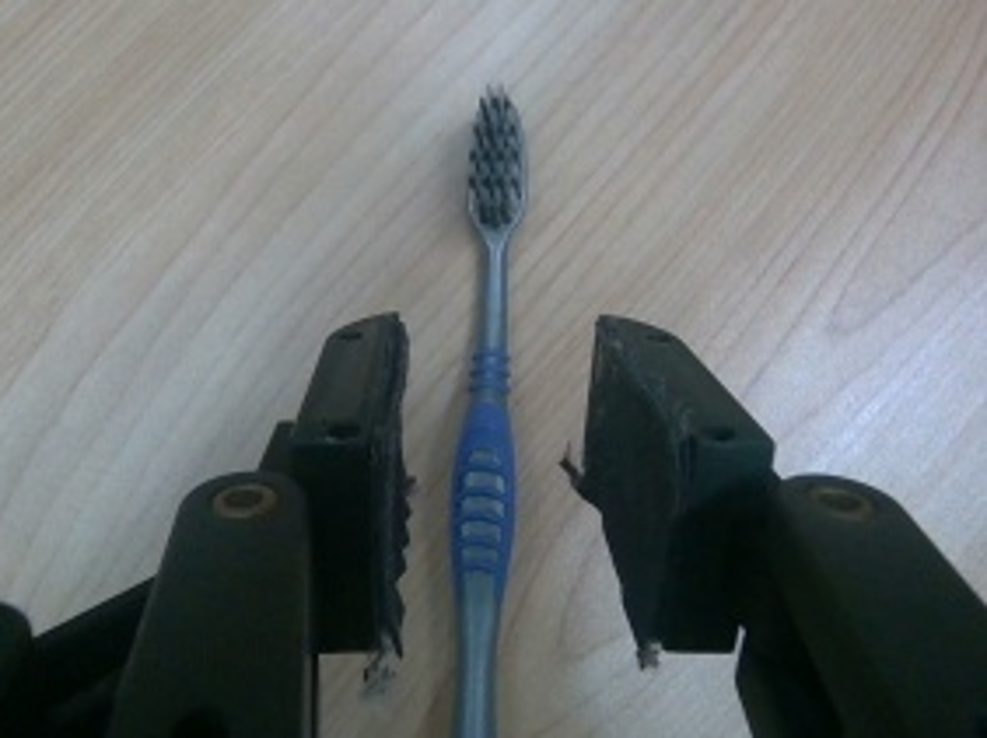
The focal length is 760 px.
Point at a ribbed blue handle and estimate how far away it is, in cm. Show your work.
Location: (484, 445)
Edge pixels: (483, 351), (483, 571)
Size in the image = 571 - 351 = 220 px
Actual size ≈ 4.5 cm
Distance = focal length × actual size / size in the image = 760 × 4.5 / 220 = 15.5 cm
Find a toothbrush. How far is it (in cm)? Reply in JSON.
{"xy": [495, 166], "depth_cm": 16.7}
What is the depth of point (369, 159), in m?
0.175
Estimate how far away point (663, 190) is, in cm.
16.9
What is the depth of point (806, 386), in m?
0.160
